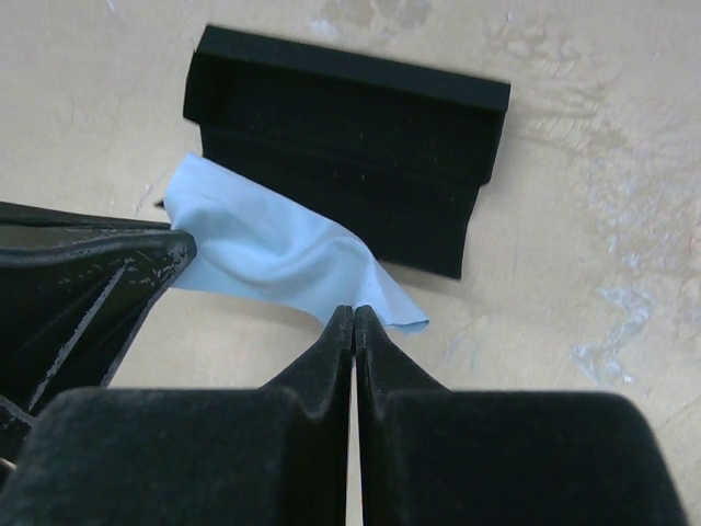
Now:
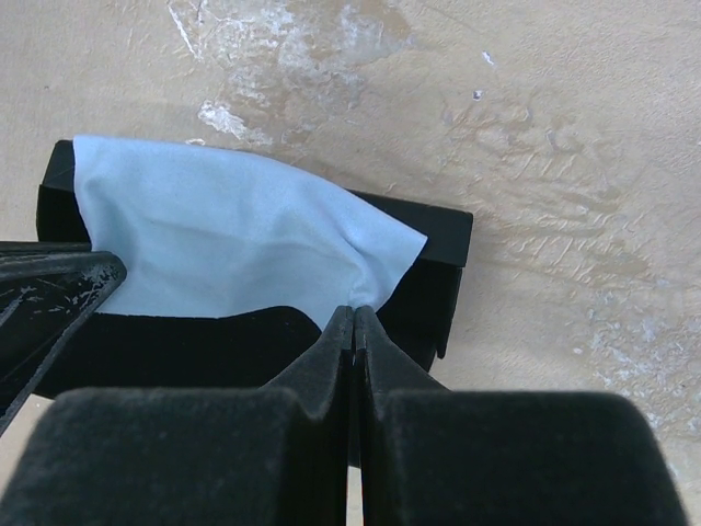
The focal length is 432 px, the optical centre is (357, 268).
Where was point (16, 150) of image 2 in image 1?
[152, 47]
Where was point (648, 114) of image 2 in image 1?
[624, 34]
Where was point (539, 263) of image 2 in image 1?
[551, 138]
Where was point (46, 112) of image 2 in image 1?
[181, 18]
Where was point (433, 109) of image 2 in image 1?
[477, 26]
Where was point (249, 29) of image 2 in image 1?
out of view
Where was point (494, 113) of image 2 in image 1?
[520, 30]
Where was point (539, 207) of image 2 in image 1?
[550, 97]
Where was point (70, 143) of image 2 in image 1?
[218, 24]
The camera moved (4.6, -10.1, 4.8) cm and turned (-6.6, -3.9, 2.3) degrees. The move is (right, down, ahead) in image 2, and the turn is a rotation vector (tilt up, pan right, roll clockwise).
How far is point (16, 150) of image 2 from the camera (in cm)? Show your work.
Match in image 1: (152, 47)
Lens distortion: small
With the camera's turn undone = (152, 47) rotated by (6.6, 3.9, -2.3) degrees = (165, -3)
Parallax in y = -3 - 150 = -153 px
Pixels from centre = -3 - 268 = -271 px
Depth = (focal length × move down - pixels from centre × move ahead) / parallax = (432 × (-10.1) - (-271) × 4.8) / (-153) = (-4363.2 - (-1300.8)) / (-153) = -3062.4 / (-153) = 20.0 cm
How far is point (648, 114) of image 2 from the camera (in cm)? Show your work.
Match in image 1: (624, 34)
Lens distortion: small
With the camera's turn undone = (624, 34) rotated by (6.6, 3.9, -2.3) degrees = (678, -62)
Parallax in y = -62 - 114 = -176 px
Pixels from centre = -62 - 268 = -330 px
Depth = (focal length × move down - pixels from centre × move ahead) / parallax = (432 × (-10.1) - (-330) × 4.8) / (-176) = (-4363.2 - (-1584)) / (-176) = -2779.2 / (-176) = 15.8 cm
